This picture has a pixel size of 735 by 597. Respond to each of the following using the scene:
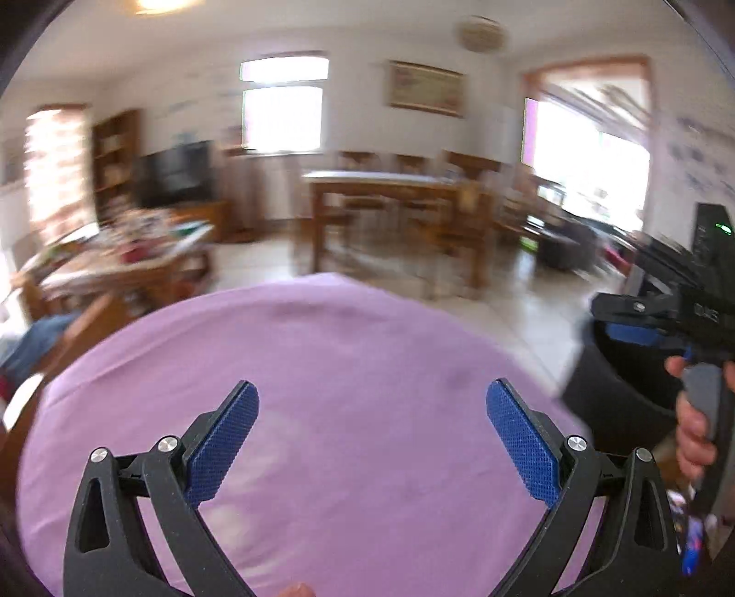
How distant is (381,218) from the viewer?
9.756ft

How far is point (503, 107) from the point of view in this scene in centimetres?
247.0

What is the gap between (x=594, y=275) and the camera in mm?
2602

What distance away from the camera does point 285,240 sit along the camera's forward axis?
2881mm

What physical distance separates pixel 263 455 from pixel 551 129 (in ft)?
14.747

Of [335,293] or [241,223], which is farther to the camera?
[241,223]

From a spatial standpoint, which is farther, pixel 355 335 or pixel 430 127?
pixel 430 127

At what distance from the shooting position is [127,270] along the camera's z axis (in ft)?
3.845

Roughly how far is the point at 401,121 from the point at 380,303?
10.869 ft

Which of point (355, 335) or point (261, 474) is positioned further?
point (355, 335)

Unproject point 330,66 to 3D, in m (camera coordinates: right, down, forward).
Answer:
(-0.456, -2.800, 2.404)

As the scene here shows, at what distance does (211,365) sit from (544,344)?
173.8 centimetres

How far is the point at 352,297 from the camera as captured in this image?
1.196ft

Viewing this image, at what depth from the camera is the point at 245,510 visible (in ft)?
0.427

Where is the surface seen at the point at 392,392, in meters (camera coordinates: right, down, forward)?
(0.019, 0.071, 0.229)

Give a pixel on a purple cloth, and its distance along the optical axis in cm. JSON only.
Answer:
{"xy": [322, 368], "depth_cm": 25.0}

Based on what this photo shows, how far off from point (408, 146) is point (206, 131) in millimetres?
2478

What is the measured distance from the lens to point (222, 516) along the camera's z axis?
0.122 metres
